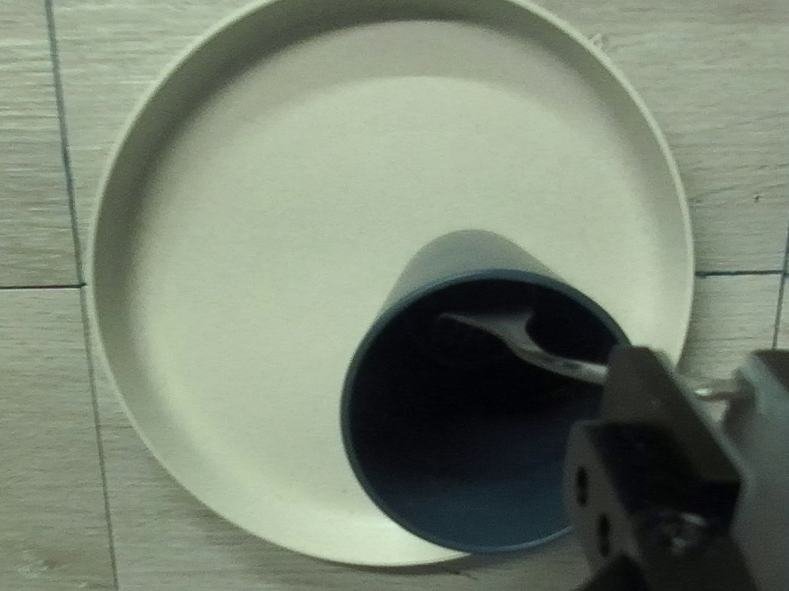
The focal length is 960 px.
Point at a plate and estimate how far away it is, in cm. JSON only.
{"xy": [391, 112], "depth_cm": 39.7}
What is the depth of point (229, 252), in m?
0.423
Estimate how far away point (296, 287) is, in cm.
42.6
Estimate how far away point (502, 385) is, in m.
0.392
